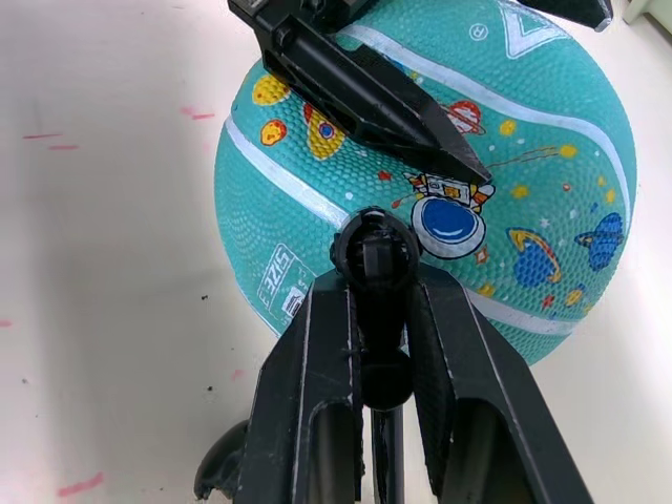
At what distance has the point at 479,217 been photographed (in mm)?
116

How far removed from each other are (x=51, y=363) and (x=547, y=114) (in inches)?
10.10

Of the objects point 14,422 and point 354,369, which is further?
point 14,422

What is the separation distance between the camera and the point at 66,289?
22.9 centimetres

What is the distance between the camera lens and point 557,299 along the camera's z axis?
12.1cm

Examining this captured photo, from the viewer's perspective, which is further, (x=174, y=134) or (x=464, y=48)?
(x=174, y=134)

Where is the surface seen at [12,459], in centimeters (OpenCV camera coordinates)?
(-16.0, 10.4, 19.8)

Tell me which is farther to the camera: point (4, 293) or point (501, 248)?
point (4, 293)

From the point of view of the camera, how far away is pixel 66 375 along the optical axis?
21.5cm

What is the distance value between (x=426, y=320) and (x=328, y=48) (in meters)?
0.087

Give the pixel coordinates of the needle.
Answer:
(375,257)

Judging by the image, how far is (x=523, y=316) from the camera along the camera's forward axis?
0.117 metres

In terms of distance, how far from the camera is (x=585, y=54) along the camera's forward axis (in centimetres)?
13.5

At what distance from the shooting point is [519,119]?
12.4 cm

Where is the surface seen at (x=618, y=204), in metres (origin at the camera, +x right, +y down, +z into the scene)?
(0.088, -0.014, 0.127)

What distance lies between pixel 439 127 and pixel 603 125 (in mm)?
58

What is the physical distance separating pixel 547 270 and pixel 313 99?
8.6 cm

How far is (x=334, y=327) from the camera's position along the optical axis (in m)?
0.071
